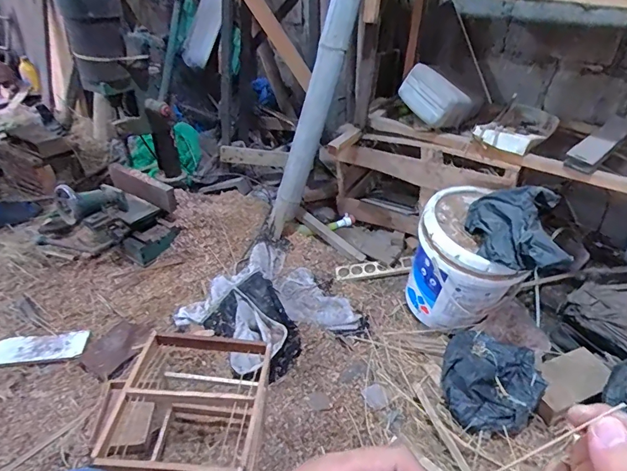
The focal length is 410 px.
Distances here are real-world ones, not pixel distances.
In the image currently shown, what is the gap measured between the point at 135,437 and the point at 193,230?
0.630m

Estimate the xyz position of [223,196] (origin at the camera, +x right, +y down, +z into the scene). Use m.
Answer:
(-0.344, -0.149, 1.618)

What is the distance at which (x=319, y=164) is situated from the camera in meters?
1.677

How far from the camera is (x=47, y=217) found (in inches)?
59.03

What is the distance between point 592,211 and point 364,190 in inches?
34.66

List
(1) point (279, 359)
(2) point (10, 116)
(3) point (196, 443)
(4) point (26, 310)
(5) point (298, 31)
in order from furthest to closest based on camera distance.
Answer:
1. (2) point (10, 116)
2. (5) point (298, 31)
3. (4) point (26, 310)
4. (1) point (279, 359)
5. (3) point (196, 443)

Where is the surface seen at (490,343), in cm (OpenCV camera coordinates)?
(45.0, 27.6, 102.6)

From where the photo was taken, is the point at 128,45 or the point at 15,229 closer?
the point at 128,45

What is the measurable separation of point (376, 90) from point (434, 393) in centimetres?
121.3

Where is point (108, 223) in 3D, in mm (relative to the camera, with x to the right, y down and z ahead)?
(-602, -36, 1265)

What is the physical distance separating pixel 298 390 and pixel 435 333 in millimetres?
428

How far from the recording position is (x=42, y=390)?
103.7cm

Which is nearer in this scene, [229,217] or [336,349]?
[336,349]

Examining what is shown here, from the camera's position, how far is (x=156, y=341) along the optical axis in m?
0.749

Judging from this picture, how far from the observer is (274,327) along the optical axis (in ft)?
3.526

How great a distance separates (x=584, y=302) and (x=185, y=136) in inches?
60.52

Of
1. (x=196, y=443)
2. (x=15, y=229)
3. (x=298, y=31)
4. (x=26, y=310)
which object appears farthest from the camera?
(x=298, y=31)

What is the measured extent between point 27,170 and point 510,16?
73.80 inches

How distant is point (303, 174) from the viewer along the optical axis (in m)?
1.332

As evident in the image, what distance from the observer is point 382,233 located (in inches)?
58.86

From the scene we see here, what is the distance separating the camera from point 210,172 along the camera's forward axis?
1684 mm

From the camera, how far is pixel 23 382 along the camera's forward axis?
105.4 cm
